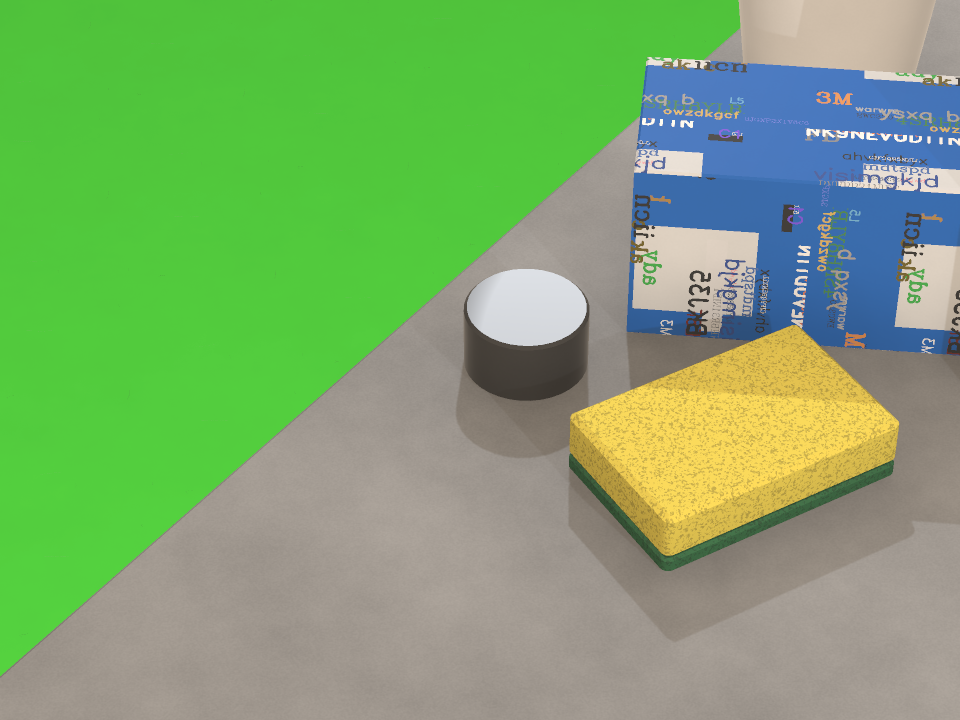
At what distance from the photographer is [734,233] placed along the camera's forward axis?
3.123 feet

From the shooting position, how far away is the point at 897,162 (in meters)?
0.942

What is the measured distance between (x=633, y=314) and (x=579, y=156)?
1636 millimetres

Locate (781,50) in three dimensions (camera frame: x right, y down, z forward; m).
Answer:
(0.112, -0.115, 1.038)

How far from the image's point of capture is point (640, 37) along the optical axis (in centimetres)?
275.3

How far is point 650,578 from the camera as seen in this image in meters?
0.895

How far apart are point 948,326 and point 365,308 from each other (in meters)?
1.496

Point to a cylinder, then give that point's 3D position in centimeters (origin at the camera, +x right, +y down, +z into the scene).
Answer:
(526, 334), at (1.6, -0.9, 94.7)

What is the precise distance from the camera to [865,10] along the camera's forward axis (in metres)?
1.014

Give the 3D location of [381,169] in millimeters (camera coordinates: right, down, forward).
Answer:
(-91, -176, 2591)

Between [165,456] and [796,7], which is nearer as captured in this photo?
[796,7]

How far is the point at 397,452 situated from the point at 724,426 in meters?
0.111

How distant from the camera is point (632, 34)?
2.757 metres

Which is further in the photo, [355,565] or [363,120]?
[363,120]

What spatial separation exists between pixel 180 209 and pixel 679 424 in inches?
65.87

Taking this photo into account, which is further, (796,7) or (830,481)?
(796,7)

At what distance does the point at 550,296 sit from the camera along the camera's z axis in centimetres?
96.2

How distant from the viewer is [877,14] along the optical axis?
3.334 feet
